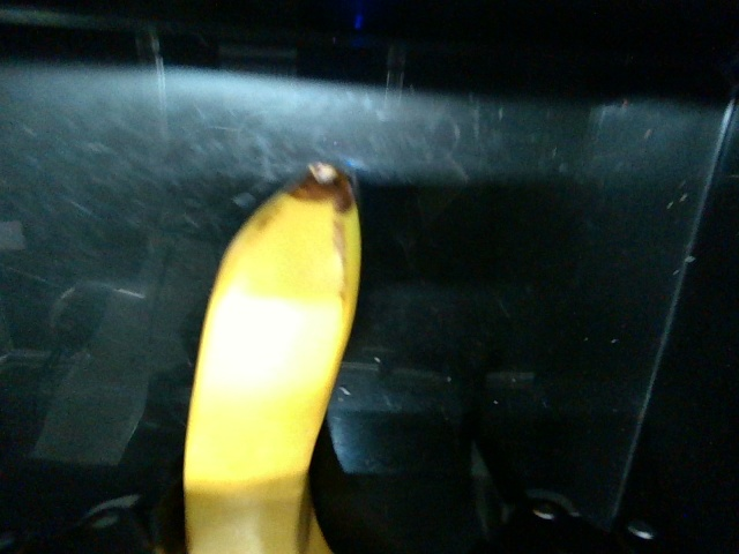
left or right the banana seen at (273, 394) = left
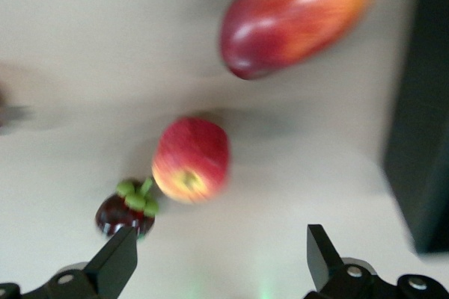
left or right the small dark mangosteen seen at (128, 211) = left
